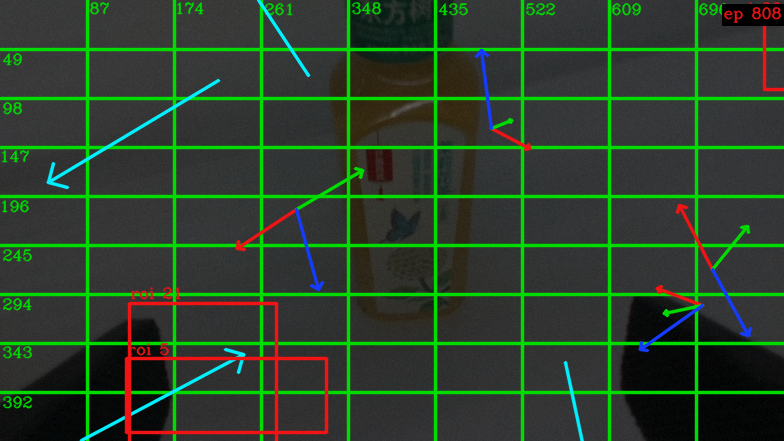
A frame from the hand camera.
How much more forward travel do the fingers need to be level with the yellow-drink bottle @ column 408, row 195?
~13 cm.
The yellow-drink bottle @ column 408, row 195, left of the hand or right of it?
Right.
